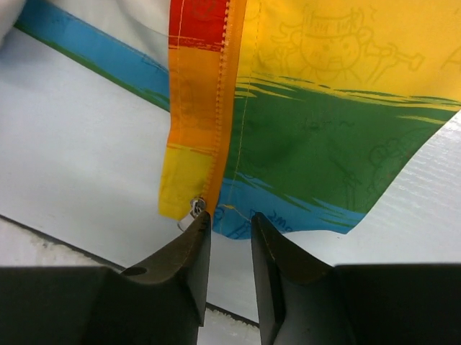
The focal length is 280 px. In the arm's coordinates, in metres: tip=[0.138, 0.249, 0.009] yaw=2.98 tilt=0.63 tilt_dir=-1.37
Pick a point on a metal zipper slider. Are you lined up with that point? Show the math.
Metal zipper slider: at (198, 205)
Going straight down, the gripper lands at: (236, 208)
Error right in the picture ≈ -0.025 m
Error up in the picture ≈ -0.002 m
Picture right, in the arm's axes = (cos(yaw), sin(yaw)) = (cos(2.98), sin(2.98)) = (-0.987, 0.161)
Picture up, in the arm's axes = (-sin(yaw), cos(yaw)) = (-0.161, -0.987)
Move = error right × picture right + error up × picture up = -0.025 × (-0.987, 0.161) + (-0.002) × (-0.161, -0.987) = (0.025, -0.002) m
Goal = tip + move = (0.138, 0.249) + (0.025, -0.002) = (0.163, 0.247) m
Distance to move = √(0.025² + (-0.002)²) = 0.025 m
Lined up (within 0.02 m)? 0.025 ≥ 0.02, so no
